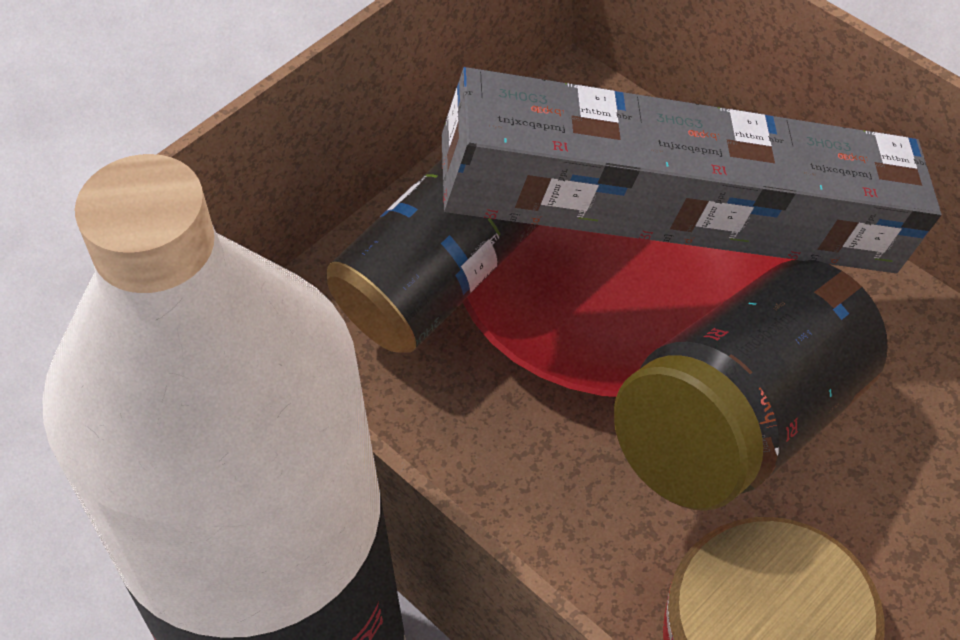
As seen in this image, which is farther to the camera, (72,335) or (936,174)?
(936,174)

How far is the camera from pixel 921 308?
27.09 inches

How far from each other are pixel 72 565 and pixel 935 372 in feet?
1.315

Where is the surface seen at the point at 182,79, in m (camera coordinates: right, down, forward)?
(-0.165, -0.133, 0.792)

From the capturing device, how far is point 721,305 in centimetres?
58.1

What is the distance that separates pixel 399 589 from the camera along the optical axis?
610 millimetres

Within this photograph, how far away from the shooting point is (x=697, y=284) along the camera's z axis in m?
0.695

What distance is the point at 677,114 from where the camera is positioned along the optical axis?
0.578m

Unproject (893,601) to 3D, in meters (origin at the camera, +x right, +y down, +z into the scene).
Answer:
(0.174, 0.118, 0.603)

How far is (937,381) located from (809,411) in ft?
0.467

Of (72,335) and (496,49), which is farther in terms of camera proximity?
(496,49)

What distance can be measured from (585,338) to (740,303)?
0.120 m

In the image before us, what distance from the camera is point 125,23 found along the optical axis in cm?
81.9

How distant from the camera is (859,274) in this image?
2.298 ft

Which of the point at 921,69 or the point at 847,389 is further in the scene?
the point at 921,69

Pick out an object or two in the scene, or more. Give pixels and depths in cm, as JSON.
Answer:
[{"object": "jar", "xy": [750, 384], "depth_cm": 53.2}]

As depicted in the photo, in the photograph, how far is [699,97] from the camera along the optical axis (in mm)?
744

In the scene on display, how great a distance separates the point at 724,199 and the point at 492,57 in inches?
8.46
